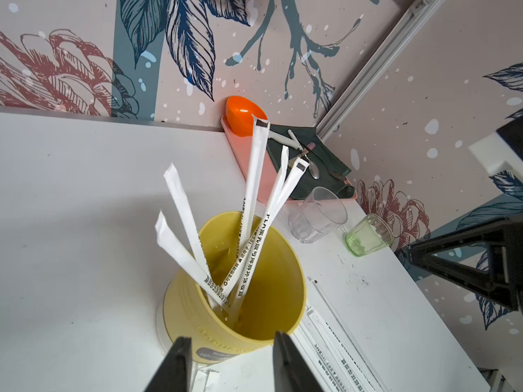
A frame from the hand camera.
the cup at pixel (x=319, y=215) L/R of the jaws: right
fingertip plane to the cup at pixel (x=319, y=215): 32.1 cm
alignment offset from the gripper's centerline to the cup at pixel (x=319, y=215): 15.7 cm to the right, 12.0 cm down
